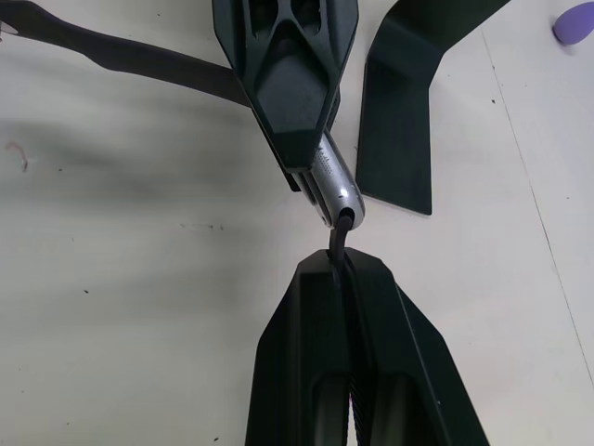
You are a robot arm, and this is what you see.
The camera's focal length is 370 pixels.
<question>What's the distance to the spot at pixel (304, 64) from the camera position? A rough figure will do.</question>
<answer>Roughly 7 cm.</answer>
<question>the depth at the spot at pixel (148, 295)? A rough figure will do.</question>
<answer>Roughly 13 cm.</answer>
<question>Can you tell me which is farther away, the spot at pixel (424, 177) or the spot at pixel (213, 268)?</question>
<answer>The spot at pixel (424, 177).</answer>
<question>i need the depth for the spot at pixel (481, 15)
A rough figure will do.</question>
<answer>Roughly 21 cm.</answer>
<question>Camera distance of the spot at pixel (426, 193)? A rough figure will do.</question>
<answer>Roughly 22 cm.</answer>
